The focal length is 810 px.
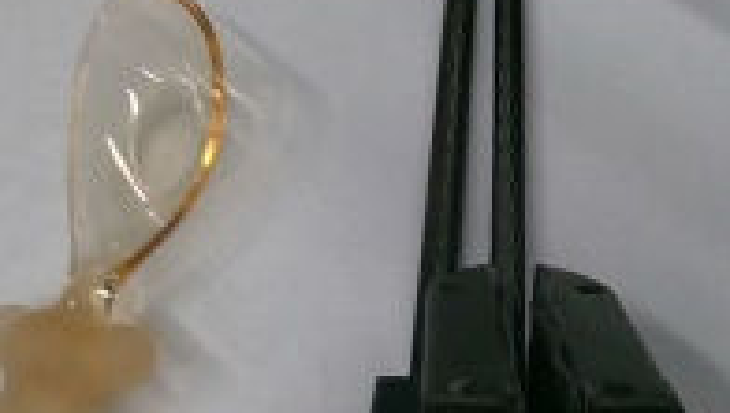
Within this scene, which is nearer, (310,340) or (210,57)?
(310,340)

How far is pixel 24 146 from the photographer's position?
0.462 ft

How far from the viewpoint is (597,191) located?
0.120 metres

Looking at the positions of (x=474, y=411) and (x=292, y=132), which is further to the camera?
(x=292, y=132)

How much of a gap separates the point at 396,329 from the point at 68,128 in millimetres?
66

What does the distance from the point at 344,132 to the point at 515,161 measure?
3.0 cm

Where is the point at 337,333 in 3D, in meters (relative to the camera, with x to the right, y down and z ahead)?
(-0.004, 0.019, 0.118)

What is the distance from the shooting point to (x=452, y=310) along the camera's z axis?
0.088 m

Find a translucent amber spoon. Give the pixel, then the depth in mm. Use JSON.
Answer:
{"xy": [102, 273], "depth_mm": 123}

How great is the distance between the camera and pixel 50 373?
113mm

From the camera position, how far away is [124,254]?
126 millimetres

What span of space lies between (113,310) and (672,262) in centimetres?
8.2

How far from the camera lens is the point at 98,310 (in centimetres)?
11.8

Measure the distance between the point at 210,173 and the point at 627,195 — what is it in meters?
0.065

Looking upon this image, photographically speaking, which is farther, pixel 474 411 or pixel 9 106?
pixel 9 106

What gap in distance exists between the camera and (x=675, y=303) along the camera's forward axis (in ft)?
0.363

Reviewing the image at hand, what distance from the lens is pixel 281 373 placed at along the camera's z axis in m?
0.117

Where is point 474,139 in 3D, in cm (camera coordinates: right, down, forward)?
(1.7, -1.0, 12.5)
